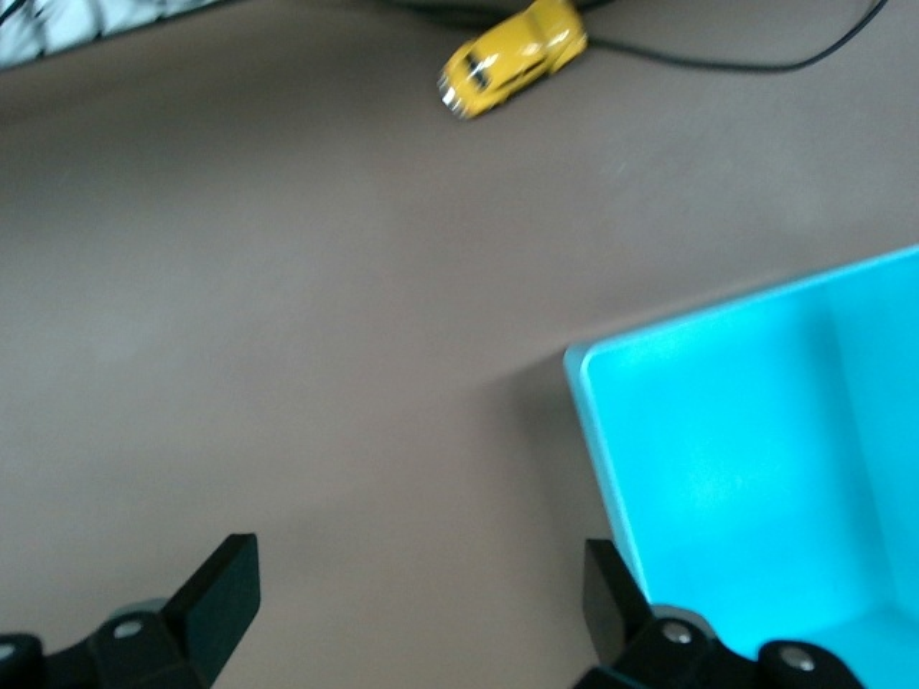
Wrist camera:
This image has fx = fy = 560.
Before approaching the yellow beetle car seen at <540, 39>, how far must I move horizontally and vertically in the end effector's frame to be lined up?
6.7 centimeters right, 24.8 centimeters up.
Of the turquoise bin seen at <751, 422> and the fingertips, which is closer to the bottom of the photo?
The fingertips.
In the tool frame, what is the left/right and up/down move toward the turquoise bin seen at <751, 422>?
25.3 centimeters right, 3.7 centimeters down.
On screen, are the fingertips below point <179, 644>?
No.
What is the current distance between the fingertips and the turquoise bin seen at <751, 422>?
38.6 centimeters.
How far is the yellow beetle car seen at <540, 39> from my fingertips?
36.0 centimeters.
